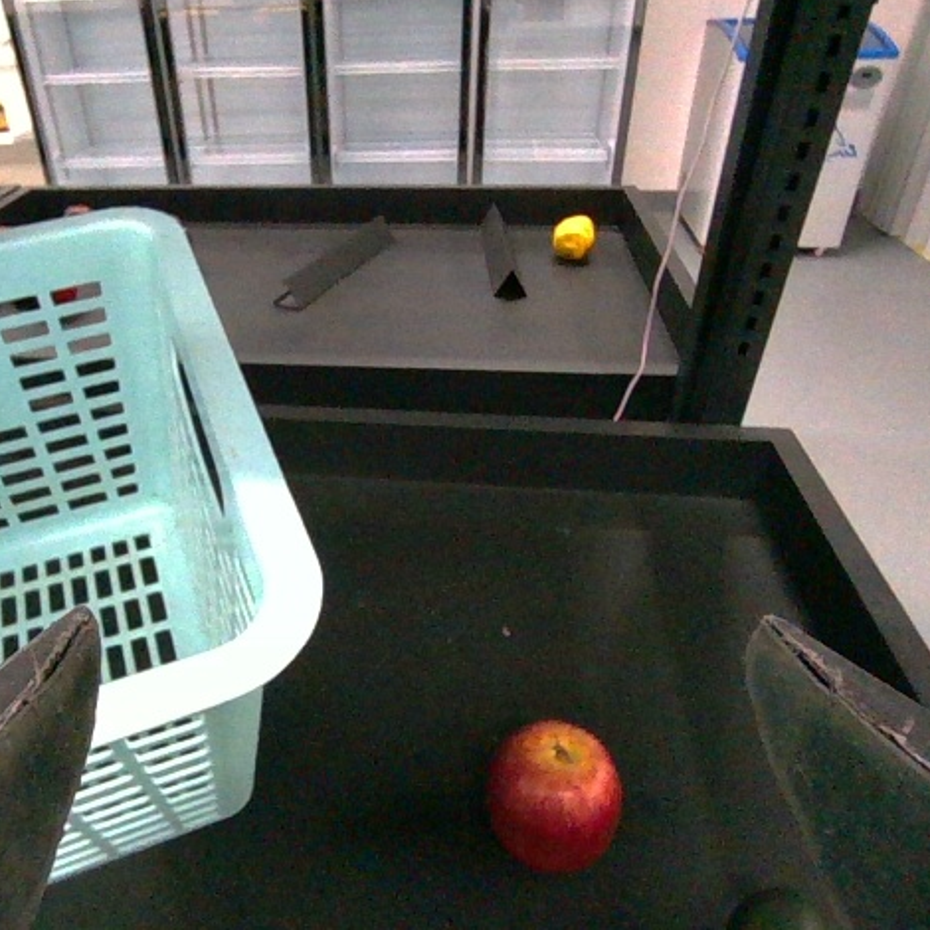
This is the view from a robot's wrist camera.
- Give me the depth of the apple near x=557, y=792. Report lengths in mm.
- 453 millimeters.
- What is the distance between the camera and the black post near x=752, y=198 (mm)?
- 666 millimeters.
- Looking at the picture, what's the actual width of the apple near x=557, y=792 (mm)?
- 80 millimeters.
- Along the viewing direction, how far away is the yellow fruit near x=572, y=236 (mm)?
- 1281 millimeters.
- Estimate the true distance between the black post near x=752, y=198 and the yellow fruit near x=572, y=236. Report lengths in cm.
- 63.1 centimeters.
